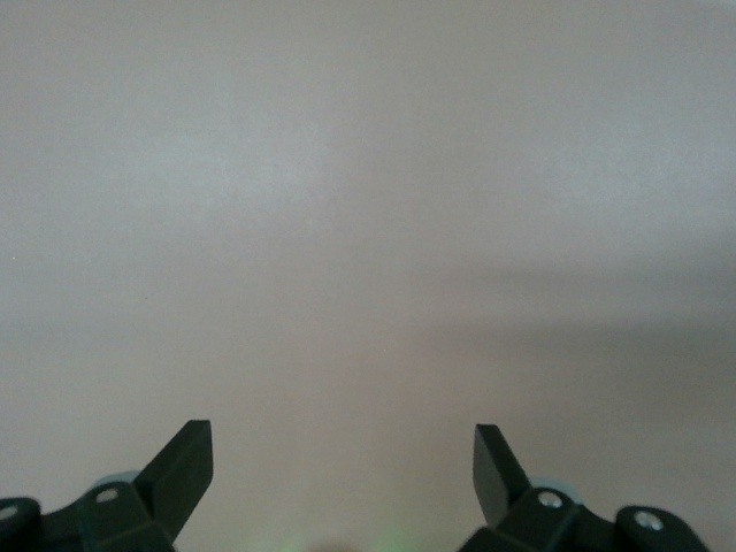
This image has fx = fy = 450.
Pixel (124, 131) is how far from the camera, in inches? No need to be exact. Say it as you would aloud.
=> Twenty-four inches.
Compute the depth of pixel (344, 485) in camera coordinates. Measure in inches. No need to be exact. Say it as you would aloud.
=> Twenty-seven inches.
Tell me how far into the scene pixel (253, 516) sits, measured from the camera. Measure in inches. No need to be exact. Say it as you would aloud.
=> Twenty-seven inches.
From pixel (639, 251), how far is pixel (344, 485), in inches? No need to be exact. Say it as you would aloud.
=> Twenty-two inches.
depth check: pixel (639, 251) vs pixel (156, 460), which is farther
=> Pixel (639, 251).
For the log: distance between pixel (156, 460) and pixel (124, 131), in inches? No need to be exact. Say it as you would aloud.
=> Twenty-four inches.
